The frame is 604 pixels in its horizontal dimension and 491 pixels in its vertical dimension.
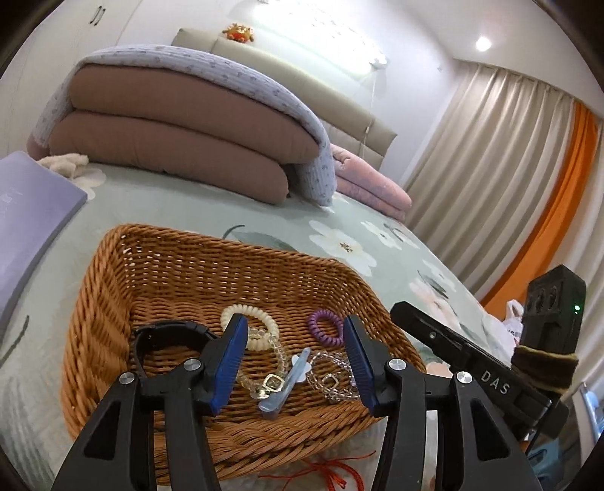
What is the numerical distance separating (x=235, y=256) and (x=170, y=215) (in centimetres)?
17.6

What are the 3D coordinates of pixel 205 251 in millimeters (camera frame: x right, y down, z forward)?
(-85, -6, 203)

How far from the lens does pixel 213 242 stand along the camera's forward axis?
20.6 cm

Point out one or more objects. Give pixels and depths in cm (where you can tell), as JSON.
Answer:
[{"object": "purple spiral hair tie", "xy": [321, 325]}, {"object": "black watch", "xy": [166, 332], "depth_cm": 14.1}, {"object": "red cord", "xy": [332, 472]}, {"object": "pale blue clip", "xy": [285, 389], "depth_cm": 15.8}, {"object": "wicker basket", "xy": [151, 280], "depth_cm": 18.3}, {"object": "lilac box", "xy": [26, 219]}]

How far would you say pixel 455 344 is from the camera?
11.3 centimetres

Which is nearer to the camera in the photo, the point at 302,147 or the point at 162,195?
the point at 162,195

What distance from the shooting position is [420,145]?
1953 mm

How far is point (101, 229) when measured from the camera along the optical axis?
0.215 m

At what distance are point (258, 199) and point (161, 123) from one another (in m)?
0.288

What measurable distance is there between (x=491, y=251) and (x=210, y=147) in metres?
1.821

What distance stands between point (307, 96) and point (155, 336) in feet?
5.429

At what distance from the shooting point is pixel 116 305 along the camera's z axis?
0.432ft

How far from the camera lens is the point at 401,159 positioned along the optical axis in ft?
6.596

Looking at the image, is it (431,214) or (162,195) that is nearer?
(162,195)

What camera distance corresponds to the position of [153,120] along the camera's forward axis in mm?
342

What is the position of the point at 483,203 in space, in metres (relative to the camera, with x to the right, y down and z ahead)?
(1.439, -0.424, 1.345)

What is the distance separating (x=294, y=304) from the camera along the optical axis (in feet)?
0.893

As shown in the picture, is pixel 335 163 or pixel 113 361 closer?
pixel 113 361
